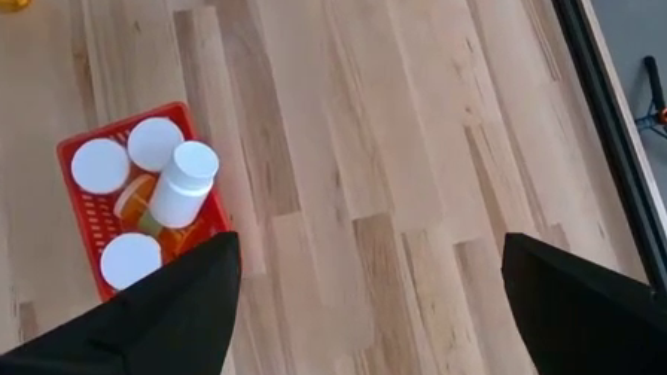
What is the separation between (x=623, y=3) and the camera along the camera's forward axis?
1495mm

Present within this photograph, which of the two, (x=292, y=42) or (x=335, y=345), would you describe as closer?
(x=335, y=345)

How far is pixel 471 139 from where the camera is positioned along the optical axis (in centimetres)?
49.1

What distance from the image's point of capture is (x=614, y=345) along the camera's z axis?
0.073 metres

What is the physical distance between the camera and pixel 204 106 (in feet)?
1.562

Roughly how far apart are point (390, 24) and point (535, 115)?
17.8 centimetres

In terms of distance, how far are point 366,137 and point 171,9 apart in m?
0.242

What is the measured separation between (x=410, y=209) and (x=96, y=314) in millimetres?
420

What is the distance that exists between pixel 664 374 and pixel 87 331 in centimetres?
7.6

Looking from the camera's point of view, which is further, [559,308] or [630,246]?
[630,246]

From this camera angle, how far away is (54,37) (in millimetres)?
476

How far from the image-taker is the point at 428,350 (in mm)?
453

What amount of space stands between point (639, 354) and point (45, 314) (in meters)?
0.481

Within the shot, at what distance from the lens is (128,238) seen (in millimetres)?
381

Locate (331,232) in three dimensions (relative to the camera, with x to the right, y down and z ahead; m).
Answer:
(-0.002, 0.043, 0.464)

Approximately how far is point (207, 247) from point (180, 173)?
0.285m

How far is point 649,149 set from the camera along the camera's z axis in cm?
141.1

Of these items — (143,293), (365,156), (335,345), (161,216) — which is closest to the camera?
(143,293)

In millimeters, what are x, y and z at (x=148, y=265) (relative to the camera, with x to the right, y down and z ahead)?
(-145, 61, 379)

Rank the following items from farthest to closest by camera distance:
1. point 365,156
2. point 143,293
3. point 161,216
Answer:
point 365,156
point 161,216
point 143,293

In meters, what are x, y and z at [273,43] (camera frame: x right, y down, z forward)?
(-0.062, -0.149, 0.493)

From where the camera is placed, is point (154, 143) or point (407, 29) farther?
point (407, 29)

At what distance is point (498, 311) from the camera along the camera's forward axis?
0.463 metres
